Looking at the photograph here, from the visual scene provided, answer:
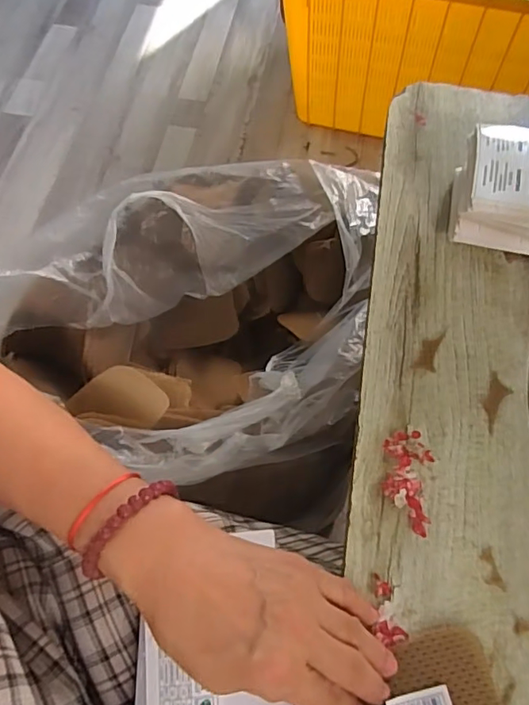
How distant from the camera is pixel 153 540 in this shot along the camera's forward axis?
11.15 inches

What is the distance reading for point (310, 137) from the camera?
1274 millimetres

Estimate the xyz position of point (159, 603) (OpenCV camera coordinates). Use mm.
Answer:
(-53, 128, 274)

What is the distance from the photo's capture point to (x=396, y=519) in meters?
0.355

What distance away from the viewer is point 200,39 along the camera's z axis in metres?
1.392

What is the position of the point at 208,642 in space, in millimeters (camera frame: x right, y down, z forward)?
(-26, 143, 263)

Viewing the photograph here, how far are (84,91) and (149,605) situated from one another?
1.427m

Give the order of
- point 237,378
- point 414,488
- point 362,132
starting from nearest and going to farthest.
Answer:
point 414,488 < point 237,378 < point 362,132

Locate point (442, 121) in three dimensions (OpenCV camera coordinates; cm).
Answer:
(18.0, -23.3, 50.3)

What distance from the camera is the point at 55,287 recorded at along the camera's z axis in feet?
2.102

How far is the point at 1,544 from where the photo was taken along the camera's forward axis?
14.17 inches

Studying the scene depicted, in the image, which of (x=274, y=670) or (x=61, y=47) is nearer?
(x=274, y=670)

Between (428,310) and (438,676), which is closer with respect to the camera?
(438,676)

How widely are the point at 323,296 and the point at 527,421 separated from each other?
17.43 inches

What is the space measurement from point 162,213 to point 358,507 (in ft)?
1.682

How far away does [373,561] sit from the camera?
0.345 m

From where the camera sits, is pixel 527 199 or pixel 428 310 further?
pixel 428 310

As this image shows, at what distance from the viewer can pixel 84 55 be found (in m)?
1.481

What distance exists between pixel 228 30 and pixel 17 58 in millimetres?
576

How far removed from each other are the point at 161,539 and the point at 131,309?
1.617ft

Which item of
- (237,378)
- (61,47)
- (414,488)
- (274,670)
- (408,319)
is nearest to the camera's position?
(274,670)

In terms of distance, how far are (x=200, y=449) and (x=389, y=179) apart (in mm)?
319

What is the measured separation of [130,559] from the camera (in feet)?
0.918
